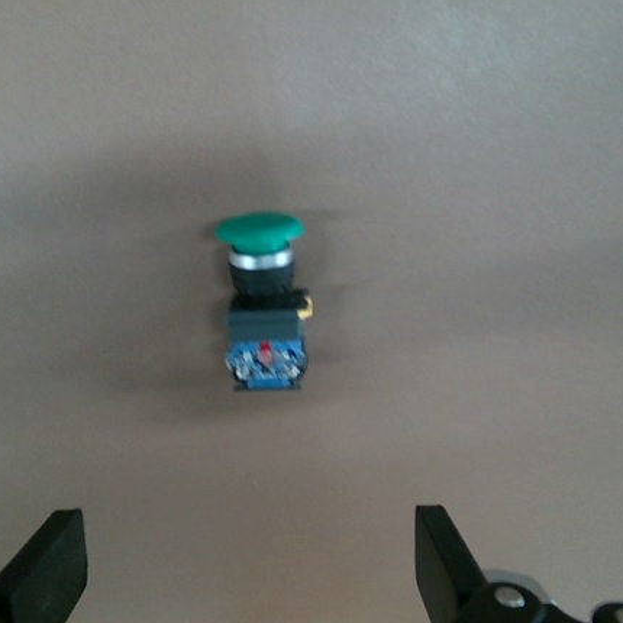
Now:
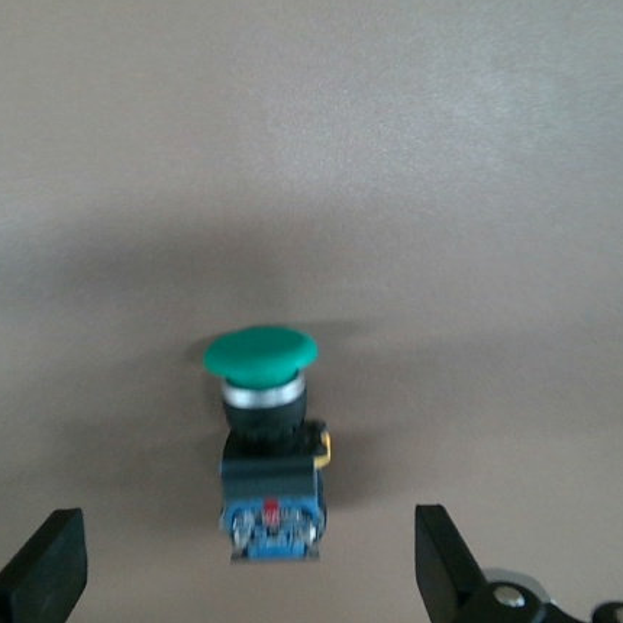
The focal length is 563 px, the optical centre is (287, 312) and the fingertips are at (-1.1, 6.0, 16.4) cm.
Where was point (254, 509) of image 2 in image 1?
[251, 350]
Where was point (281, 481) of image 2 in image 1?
[273, 328]
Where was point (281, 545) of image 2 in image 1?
[273, 378]
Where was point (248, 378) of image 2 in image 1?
[250, 245]
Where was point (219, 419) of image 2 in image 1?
[226, 285]
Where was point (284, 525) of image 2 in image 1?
[275, 362]
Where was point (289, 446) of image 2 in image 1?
[279, 302]
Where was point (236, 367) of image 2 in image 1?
[241, 236]
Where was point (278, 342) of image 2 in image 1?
[273, 220]
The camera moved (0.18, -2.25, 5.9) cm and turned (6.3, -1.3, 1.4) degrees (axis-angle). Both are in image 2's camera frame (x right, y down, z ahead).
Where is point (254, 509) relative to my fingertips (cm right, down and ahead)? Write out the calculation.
Match in image 1: (251, 350)
Lens distortion: small
With the camera's turn undone = (251, 350) rotated by (-6.3, 1.3, -1.4) degrees = (265, 414)
Shift in y = 414 - 509 = -95 px
Pixels from centre = 414 - 312 = 102 px
Depth = (focal length * move down - pixels from centre * move ahead) / shift = (563 * (-2.25) - 102 * 5.9) / (-95) = (-1266.75 - 601.8) / (-95) = -1868.55 / (-95) = 19.7 cm
Right of the camera = (x - centre x) * depth / focal length = (254 - 287) * 19.7 / 563 = -1.2 cm
Down from the camera = (y - centre y) * depth / focal length = (509 - 312) * 19.7 / 563 = 6.9 cm
From the fingertips = (right, down, depth) - fingertips = (-1.2, 6.9, 19.7) - (-1.1, 6.0, 16.4) = (-0.1, 0.9, 3.3) cm
Would the fingertips close on that exact spot? no
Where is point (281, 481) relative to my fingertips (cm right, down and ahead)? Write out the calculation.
Match in image 1: (273, 328)
Lens distortion: small
With the camera's turn undone = (273, 328) rotated by (-6.3, 1.3, -1.4) degrees = (287, 391)
Shift in y = 391 - 481 = -90 px
Pixels from centre = 391 - 312 = 79 px
Depth = (focal length * move down - pixels from centre * move ahead) / shift = (563 * (-2.25) - 79 * 5.9) / (-90) = (-1266.75 - 466.1) / (-90) = -1732.85 / (-90) = 19.3 cm
Right of the camera = (x - centre x) * depth / focal length = (281 - 287) * 19.3 / 563 = -0.2 cm
Down from the camera = (y - centre y) * depth / focal length = (481 - 312) * 19.3 / 563 = 5.8 cm
From the fingertips = (right, down, depth) - fingertips = (-0.2, 5.8, 19.3) - (-1.1, 6.0, 16.4) = (0.9, -0.2, 2.9) cm
Would the fingertips close on that exact spot? no
